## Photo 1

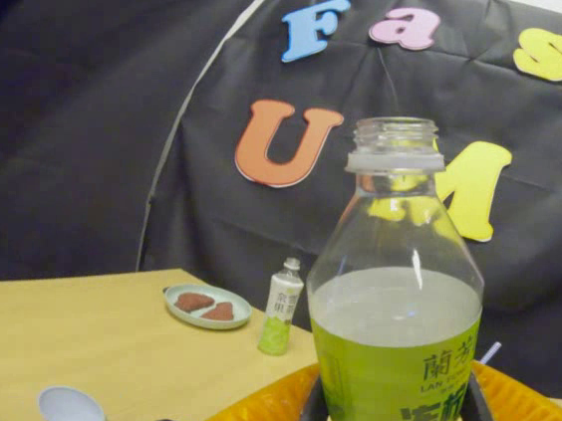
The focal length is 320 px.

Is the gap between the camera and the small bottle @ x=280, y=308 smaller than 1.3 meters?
yes

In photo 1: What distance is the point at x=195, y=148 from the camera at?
1.065 meters from the camera.

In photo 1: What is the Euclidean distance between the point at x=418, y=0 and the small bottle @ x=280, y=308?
approx 1.125 meters

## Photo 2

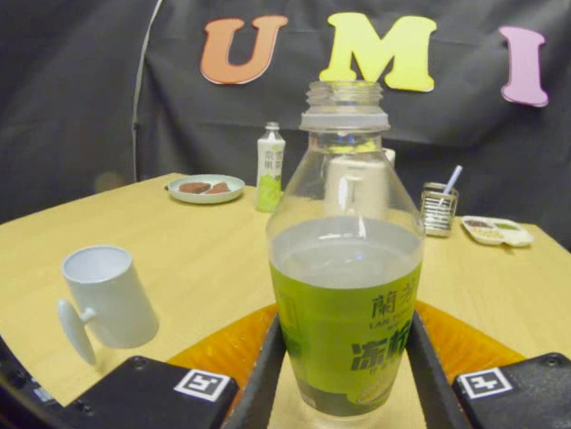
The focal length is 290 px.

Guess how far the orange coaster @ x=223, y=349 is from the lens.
I'd estimate 0.105 meters.

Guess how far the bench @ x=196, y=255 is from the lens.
Approximately 0.429 meters.

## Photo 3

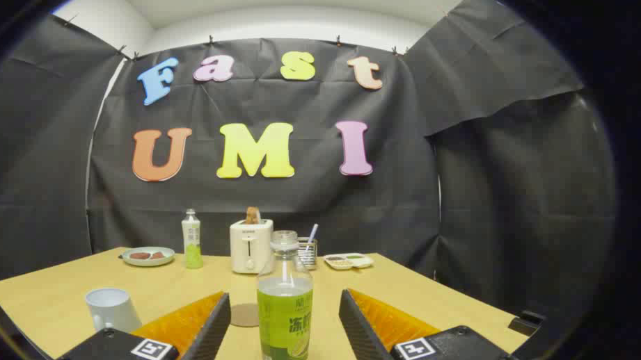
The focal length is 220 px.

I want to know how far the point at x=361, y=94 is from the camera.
1.043 meters from the camera.

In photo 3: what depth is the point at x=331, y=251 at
The point at x=331, y=251 sits about 0.872 meters away.

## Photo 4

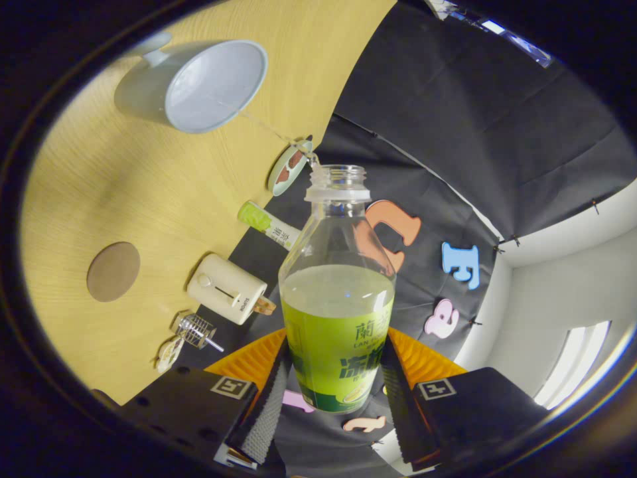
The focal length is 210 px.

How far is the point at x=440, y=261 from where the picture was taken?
Its depth is about 0.896 meters.

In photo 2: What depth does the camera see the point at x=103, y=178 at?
The depth is 0.988 meters.

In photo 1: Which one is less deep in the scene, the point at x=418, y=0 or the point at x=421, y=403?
The point at x=421, y=403.

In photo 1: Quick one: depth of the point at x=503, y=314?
The depth is 0.554 meters.

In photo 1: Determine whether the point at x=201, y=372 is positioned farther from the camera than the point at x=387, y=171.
yes

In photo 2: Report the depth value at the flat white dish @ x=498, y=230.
I'd estimate 0.485 meters.

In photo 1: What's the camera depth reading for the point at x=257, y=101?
That's 0.998 meters.

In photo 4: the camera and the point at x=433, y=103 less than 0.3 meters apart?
no

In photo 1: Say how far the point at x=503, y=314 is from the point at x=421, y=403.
~0.672 meters

